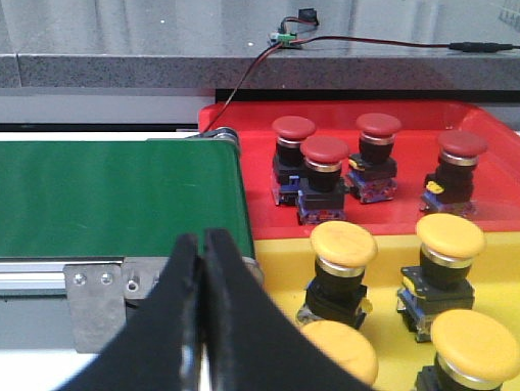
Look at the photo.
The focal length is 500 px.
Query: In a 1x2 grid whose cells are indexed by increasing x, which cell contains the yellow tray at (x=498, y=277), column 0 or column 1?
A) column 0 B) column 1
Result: B
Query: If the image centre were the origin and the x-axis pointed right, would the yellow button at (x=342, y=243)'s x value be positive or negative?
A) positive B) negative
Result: A
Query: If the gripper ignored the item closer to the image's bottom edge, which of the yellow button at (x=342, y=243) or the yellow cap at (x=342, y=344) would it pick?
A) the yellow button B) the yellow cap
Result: A
